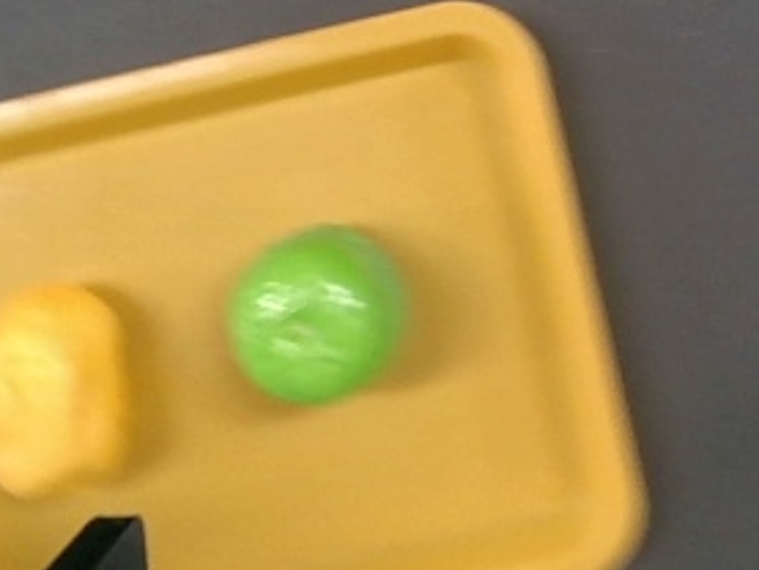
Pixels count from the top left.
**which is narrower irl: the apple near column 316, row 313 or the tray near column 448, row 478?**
apple

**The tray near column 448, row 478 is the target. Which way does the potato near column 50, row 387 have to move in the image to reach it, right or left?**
right

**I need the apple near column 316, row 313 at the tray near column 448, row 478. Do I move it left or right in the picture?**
right

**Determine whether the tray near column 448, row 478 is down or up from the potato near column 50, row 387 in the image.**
down

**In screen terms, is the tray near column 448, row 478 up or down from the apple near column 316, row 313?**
down

